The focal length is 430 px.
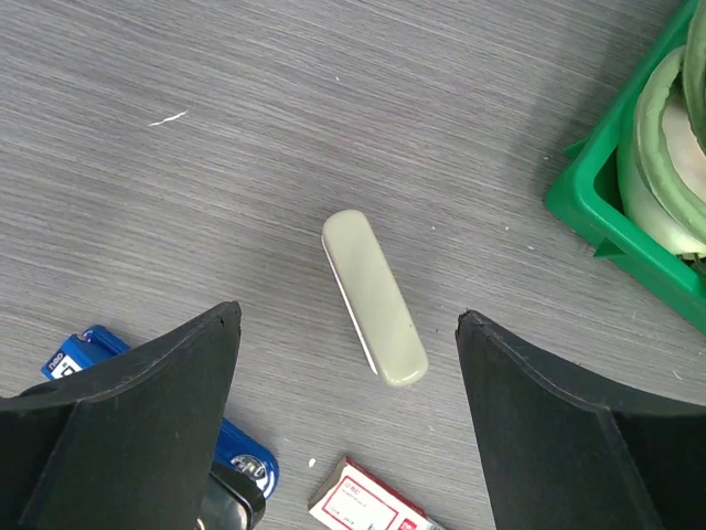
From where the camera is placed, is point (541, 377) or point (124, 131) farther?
point (124, 131)

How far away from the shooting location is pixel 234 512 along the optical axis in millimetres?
216

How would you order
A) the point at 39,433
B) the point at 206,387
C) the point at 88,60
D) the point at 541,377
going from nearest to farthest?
the point at 39,433 < the point at 541,377 < the point at 206,387 < the point at 88,60

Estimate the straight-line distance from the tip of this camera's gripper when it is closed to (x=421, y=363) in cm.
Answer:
9.6

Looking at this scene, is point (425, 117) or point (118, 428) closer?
point (118, 428)

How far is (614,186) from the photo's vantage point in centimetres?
29.0

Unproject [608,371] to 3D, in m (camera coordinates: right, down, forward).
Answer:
(0.180, 0.076, 0.303)

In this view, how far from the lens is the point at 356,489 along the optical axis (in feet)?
0.89

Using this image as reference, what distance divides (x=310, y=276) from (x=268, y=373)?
0.223 ft

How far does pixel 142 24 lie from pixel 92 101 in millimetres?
59

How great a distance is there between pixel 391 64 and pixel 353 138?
2.27 inches

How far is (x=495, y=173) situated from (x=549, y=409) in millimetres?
243

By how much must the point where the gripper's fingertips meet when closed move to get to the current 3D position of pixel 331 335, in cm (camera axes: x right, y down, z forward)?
(-1.2, 2.8, 13.4)

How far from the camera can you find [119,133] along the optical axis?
0.27 meters

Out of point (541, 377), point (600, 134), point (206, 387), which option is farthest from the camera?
point (600, 134)

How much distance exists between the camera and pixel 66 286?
0.874 ft

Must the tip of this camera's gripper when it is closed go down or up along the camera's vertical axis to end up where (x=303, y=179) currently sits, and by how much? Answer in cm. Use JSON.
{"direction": "up", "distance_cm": 7.4}

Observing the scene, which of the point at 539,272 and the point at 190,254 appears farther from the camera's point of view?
the point at 539,272

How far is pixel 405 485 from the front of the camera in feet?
0.94

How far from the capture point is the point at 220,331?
0.423ft

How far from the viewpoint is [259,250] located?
11.01 inches

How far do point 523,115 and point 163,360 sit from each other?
290 millimetres

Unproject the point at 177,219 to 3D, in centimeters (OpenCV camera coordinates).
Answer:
(-11.3, -2.9, 27.5)

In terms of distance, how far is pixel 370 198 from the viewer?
11.35 inches

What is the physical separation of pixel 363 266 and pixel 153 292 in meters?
0.14

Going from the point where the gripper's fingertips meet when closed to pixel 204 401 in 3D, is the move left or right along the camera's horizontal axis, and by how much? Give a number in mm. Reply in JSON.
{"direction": "left", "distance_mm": 38}

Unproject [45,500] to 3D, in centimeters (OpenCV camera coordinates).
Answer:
(-4.4, 3.4, 6.1)
